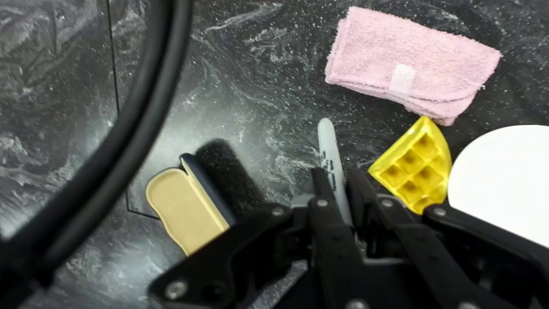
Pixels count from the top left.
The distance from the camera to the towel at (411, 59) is 0.300 m.
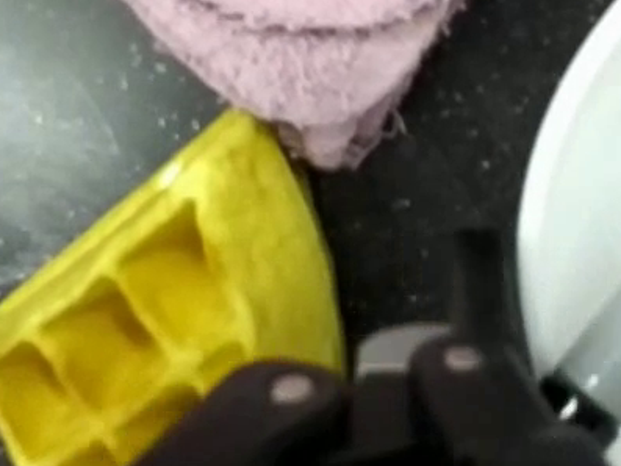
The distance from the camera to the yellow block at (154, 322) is 0.203 m.
